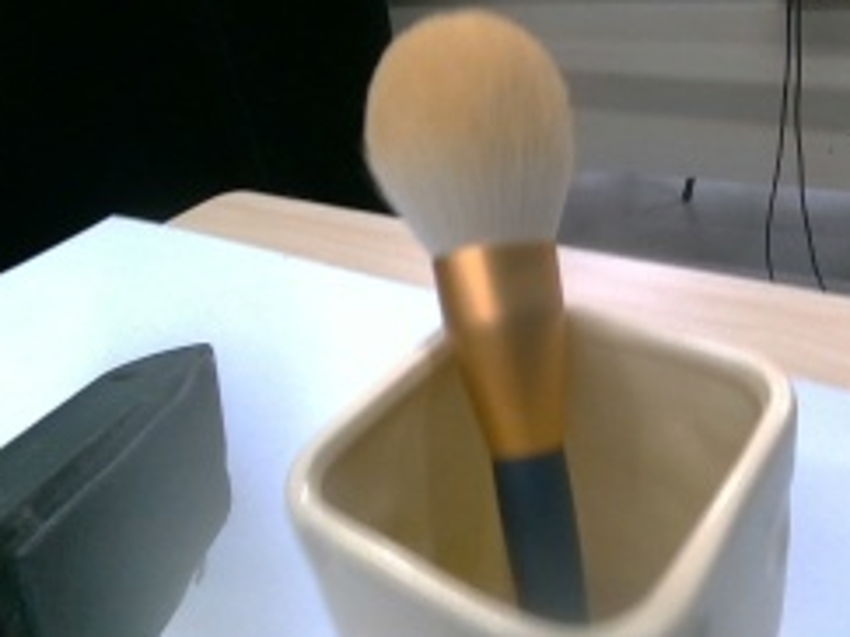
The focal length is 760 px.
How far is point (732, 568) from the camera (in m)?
0.126
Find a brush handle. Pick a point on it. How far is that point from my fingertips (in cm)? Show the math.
Where the fingertips would meet: at (579, 364), depth ≈ 11.2 cm
Brush handle: at (533, 488), depth ≈ 16.3 cm
Forward = object depth − fingertip depth = 16.3 − 11.2 = 5.1 cm
Right of the fingertips ≈ -0.6 cm
Down from the fingertips ≈ 2.9 cm
Total distance = √(forward² + right² + down²) = √(5.1² + (-0.6)² + 2.9²) = 5.9 cm
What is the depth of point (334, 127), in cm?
140.6
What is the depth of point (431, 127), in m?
0.151
